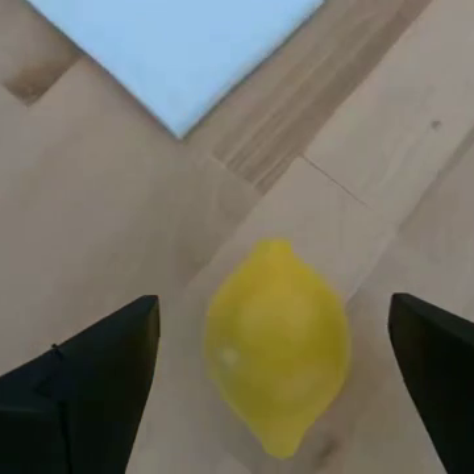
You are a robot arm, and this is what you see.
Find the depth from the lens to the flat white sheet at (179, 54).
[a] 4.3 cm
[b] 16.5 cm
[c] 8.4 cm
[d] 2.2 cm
b
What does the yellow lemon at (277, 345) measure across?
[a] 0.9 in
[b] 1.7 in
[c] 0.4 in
b
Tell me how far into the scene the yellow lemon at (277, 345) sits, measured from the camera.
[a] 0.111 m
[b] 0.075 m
a
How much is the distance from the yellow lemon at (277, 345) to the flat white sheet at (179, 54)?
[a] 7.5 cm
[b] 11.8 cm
b
